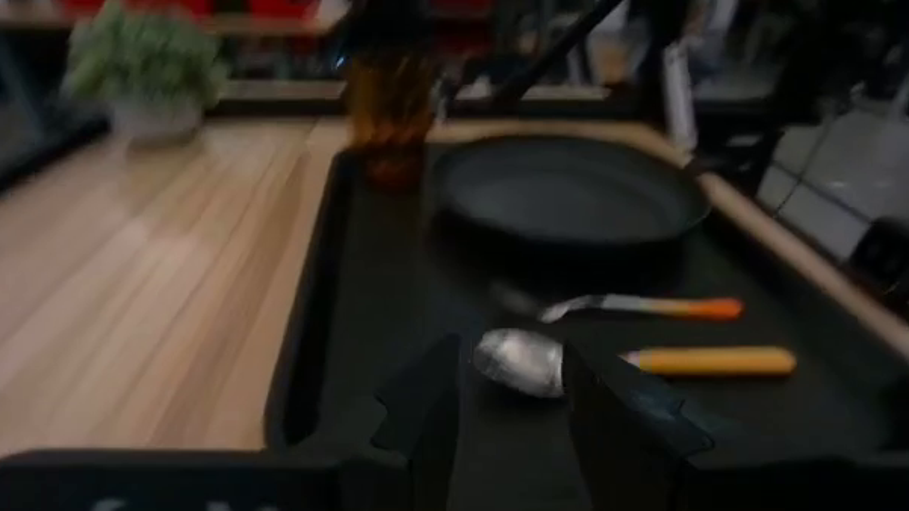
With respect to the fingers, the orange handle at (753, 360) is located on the right.
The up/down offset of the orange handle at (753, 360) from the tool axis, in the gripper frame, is 9.1 centimeters down.
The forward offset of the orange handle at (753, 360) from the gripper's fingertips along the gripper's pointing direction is 16.1 centimeters.
